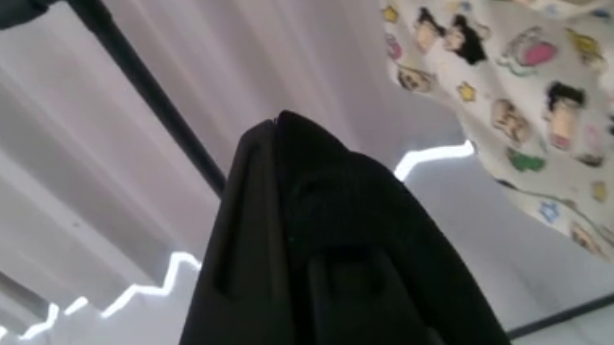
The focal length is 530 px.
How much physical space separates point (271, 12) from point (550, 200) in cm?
72.3

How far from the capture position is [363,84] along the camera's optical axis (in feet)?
4.545

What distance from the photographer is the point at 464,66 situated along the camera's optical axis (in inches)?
23.87

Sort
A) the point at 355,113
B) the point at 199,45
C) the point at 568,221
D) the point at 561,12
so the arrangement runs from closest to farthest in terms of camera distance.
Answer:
the point at 561,12 < the point at 568,221 < the point at 199,45 < the point at 355,113

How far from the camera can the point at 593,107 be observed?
0.528m

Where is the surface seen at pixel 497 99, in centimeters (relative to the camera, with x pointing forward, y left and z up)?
(60.7, -20.5, 8.1)

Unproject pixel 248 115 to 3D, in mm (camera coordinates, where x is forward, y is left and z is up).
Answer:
(1340, 152, 147)

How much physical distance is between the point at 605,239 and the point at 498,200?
2.534ft

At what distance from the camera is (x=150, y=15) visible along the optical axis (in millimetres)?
1079

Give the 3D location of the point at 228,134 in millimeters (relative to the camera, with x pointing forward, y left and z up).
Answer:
(1365, 210, 99)

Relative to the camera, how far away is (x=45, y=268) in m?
1.522

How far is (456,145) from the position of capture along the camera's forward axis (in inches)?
59.68

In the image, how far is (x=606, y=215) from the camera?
611 millimetres

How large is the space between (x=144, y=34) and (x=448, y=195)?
2.869ft

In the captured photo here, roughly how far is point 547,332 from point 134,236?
108.2 centimetres

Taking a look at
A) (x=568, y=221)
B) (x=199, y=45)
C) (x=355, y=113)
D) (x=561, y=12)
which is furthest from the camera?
(x=355, y=113)

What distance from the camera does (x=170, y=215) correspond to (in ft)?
4.986

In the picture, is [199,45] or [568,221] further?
[199,45]

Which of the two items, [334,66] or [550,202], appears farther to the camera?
[334,66]

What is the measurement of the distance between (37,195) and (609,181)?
126.3cm

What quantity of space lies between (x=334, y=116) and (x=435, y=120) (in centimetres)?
31.9

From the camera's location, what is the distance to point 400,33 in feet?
2.104
